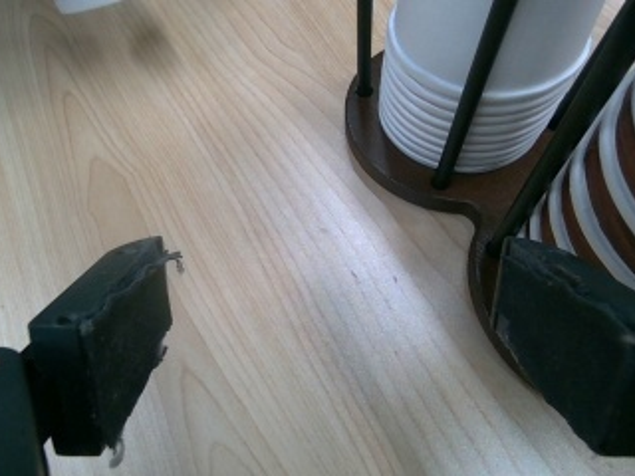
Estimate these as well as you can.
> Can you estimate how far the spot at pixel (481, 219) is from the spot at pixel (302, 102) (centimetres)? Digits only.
11.3
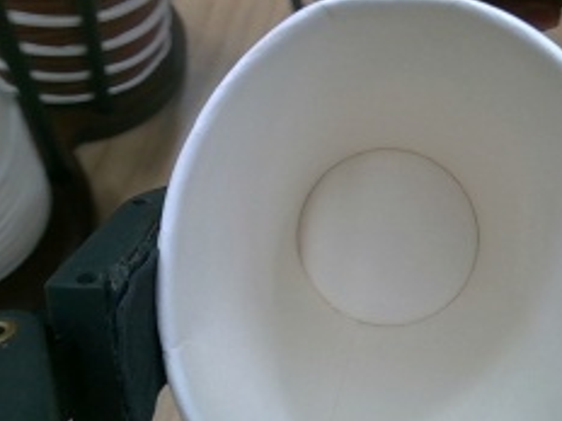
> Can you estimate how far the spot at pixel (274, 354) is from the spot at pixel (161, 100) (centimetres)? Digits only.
18.4
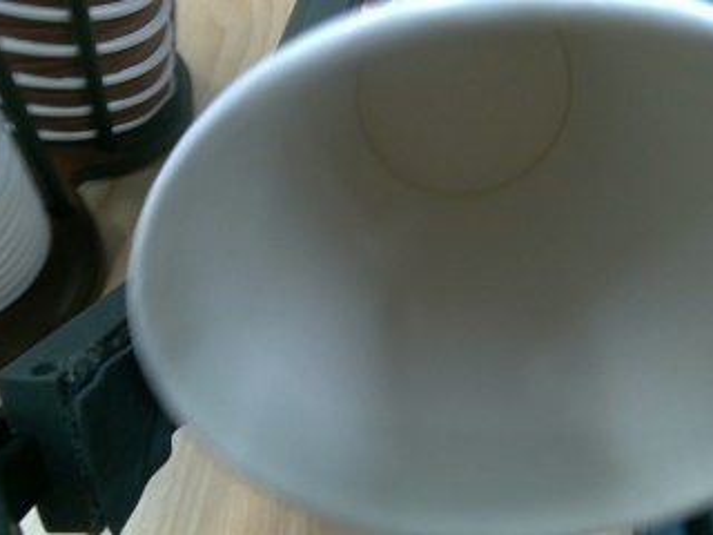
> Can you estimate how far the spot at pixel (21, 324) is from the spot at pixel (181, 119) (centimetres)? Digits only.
11.7
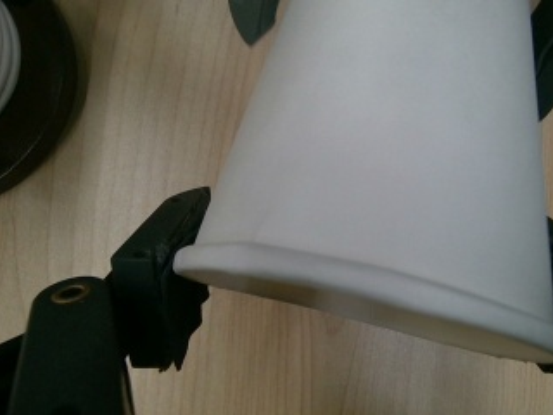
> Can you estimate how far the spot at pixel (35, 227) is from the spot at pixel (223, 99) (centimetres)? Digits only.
8.9
